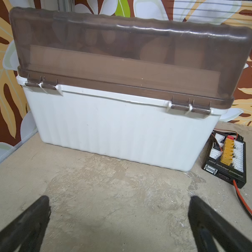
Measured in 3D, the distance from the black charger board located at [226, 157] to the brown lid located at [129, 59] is 264 mm.
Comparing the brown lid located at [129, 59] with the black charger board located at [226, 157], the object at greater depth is the black charger board.
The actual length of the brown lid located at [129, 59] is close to 305 mm.
